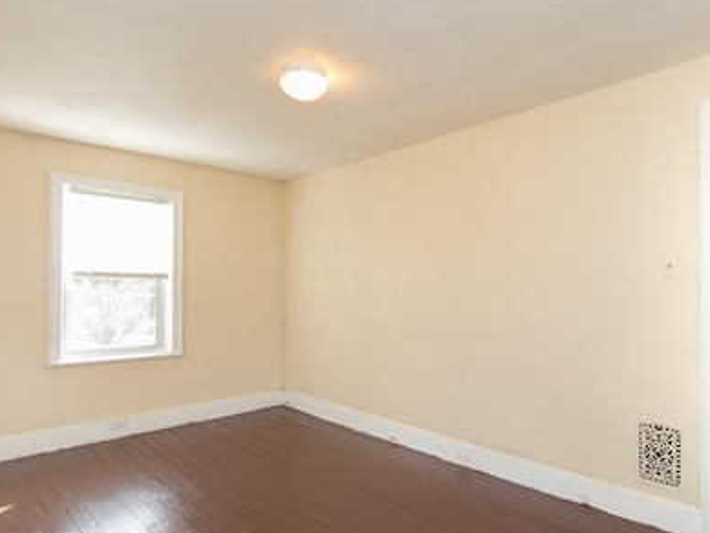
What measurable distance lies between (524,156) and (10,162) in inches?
147

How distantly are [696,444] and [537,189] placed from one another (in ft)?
5.53

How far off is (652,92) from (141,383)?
4.40 meters

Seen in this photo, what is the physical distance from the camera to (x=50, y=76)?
2864mm

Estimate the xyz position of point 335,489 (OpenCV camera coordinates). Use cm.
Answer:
(-11, 142, 311)

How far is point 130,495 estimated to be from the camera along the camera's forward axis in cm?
308

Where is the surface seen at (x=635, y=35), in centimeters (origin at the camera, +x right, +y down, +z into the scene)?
(132, -107, 223)

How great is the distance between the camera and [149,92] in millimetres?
3060

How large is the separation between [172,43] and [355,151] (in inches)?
78.9

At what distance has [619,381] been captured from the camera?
8.81 ft

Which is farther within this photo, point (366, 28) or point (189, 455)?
point (189, 455)

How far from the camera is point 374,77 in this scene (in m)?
2.76

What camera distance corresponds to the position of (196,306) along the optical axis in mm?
4802

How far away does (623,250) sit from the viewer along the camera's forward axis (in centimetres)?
270

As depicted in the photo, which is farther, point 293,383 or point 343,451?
point 293,383

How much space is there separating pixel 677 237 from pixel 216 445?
3.54 meters

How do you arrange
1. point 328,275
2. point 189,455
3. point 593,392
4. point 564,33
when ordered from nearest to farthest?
1. point 564,33
2. point 593,392
3. point 189,455
4. point 328,275

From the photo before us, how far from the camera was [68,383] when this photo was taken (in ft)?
13.3

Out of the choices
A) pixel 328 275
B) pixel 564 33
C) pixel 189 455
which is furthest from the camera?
pixel 328 275

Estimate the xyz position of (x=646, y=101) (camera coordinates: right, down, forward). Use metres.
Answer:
(1.62, -0.91, 2.62)

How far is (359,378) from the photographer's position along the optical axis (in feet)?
14.6

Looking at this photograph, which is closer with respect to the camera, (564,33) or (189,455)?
(564,33)

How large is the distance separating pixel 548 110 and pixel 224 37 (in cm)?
196
